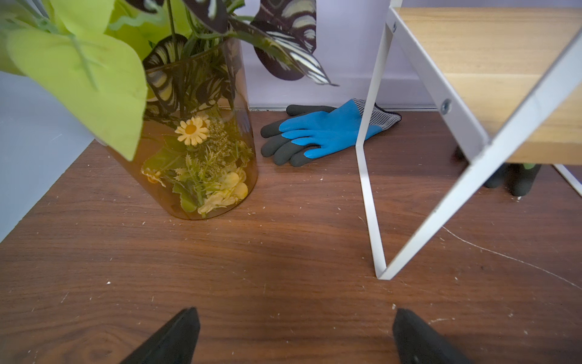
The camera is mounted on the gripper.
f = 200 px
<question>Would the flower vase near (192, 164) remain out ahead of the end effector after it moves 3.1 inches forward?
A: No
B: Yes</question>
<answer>B: Yes</answer>
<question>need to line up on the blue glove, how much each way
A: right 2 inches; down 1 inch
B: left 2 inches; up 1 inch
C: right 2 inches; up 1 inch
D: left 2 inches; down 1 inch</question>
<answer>C: right 2 inches; up 1 inch</answer>
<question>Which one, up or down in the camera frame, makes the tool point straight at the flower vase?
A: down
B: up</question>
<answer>B: up</answer>
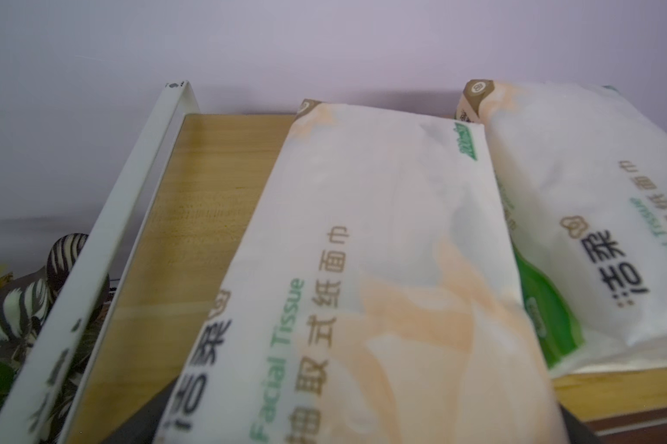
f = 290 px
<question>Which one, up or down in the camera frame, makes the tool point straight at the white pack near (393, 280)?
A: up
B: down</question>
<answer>A: up</answer>
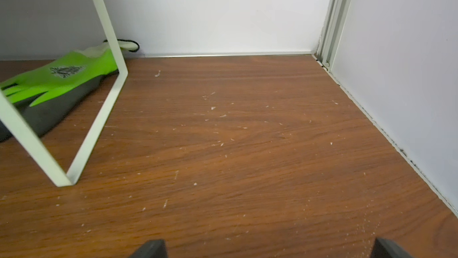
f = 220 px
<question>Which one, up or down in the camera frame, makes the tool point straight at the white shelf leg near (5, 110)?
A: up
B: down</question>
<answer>A: up</answer>
